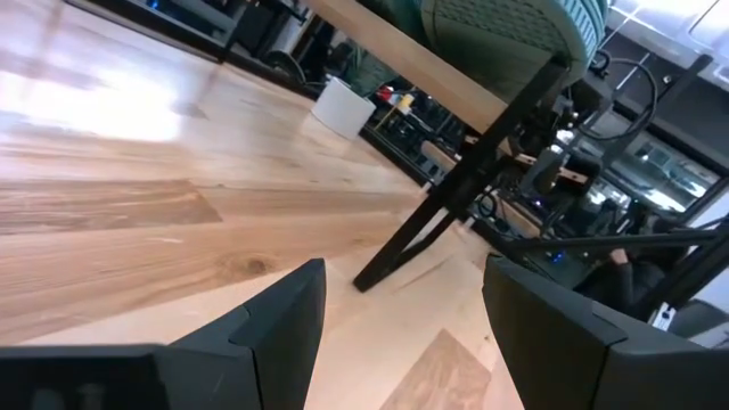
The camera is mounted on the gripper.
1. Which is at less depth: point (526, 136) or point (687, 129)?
Point (526, 136) is closer to the camera.
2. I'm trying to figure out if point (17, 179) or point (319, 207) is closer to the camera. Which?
Closer: point (17, 179)
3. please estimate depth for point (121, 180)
I'd say 19.2 cm.
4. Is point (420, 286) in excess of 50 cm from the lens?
no
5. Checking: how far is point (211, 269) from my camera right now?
I'd say 17.9 cm.
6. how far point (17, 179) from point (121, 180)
Around 4.3 cm.
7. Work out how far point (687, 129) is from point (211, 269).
Around 599.5 cm.
